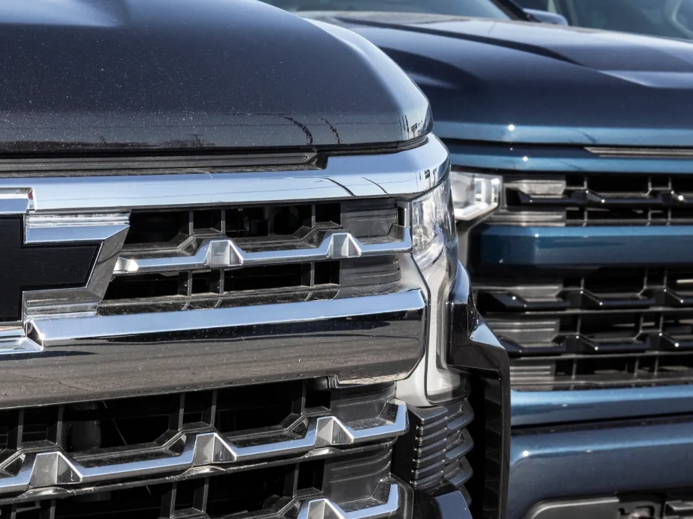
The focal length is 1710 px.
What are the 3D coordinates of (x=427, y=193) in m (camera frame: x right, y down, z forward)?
(0.11, -0.09, 2.36)

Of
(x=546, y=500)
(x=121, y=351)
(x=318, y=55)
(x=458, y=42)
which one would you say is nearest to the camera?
(x=121, y=351)

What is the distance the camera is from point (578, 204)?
358 cm

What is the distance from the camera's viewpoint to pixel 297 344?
2.10 m

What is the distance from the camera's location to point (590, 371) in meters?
3.64

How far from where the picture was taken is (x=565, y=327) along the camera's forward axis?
3626 mm

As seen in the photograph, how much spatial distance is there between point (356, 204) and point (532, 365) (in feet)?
4.75

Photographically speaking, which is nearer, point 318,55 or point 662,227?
point 318,55

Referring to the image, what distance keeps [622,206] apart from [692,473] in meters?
0.57

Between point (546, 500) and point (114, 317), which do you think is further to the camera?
point (546, 500)

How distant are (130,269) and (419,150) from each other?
23.9 inches

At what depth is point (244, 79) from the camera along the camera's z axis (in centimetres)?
213

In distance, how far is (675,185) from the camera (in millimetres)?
3694

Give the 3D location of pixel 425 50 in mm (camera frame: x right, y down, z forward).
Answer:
(179, -473, 3857)

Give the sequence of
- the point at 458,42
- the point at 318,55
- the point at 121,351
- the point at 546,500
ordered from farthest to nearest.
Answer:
the point at 458,42 > the point at 546,500 > the point at 318,55 > the point at 121,351

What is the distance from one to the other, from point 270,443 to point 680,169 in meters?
1.79

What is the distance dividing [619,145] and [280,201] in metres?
1.67

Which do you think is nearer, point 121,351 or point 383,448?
point 121,351

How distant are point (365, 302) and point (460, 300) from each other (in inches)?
13.7

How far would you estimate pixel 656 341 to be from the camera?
12.0 ft

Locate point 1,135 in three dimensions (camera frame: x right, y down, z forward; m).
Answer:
(-0.37, -0.13, 1.82)

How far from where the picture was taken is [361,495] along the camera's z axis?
2.31 meters

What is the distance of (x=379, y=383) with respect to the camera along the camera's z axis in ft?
7.43
